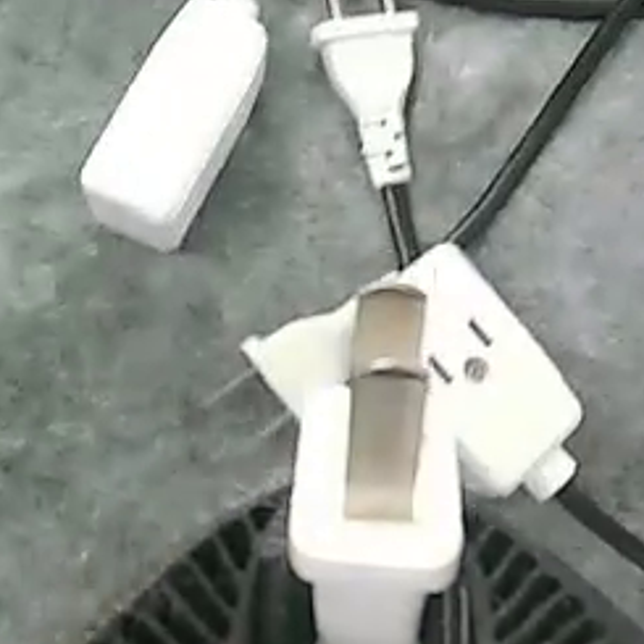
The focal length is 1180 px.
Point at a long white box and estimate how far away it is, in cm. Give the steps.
Position in the image: (174, 119)
Edges: (133, 85), (234, 141)
Apparent size = √((234 − 133)² + (141 − 85)²) = 115 px
Physical size ≈ 2.3 cm
Distance from the camera = focal length × physical size / apparent size = 1180 × 2.3 / 115 = 23.6 cm
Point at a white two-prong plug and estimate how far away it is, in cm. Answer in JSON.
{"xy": [369, 506], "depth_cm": 12.1}
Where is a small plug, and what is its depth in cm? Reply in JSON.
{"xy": [369, 61], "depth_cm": 26.9}
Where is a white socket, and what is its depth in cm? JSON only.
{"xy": [492, 385], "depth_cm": 24.4}
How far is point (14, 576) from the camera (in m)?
0.250
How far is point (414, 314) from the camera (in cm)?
12.7
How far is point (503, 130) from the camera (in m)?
0.283
